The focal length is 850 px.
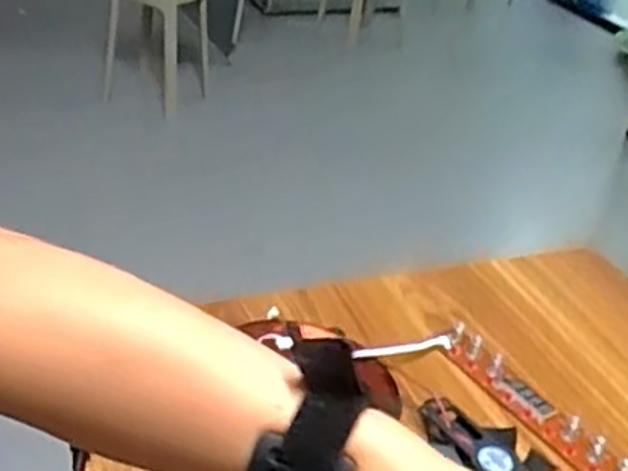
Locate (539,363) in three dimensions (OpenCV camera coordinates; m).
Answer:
(0.196, 0.113, 0.774)

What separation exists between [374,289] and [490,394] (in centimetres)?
17.0

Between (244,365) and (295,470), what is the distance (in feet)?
0.129

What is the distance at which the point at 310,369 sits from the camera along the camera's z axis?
0.295m

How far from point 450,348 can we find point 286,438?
0.522 meters

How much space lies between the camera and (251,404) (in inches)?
11.44

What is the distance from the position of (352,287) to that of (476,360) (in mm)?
156

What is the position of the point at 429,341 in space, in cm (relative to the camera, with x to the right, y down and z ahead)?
(10.5, 9.7, 79.7)

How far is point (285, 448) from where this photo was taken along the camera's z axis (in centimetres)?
29.2

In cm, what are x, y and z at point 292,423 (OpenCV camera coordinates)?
(-0.8, 6.5, 29.5)

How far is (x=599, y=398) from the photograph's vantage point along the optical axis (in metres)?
0.746

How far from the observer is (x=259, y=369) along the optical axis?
30.1 centimetres

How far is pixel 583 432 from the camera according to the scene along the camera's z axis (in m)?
0.715

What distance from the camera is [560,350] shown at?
2.589 ft

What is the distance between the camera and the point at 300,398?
29.9cm

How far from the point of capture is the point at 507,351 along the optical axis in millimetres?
784
